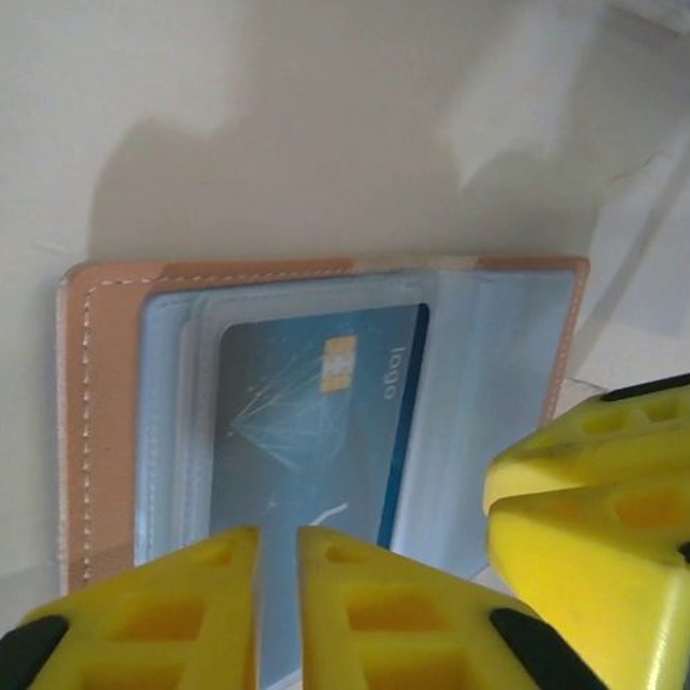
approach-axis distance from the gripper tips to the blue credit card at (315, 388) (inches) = 1.0
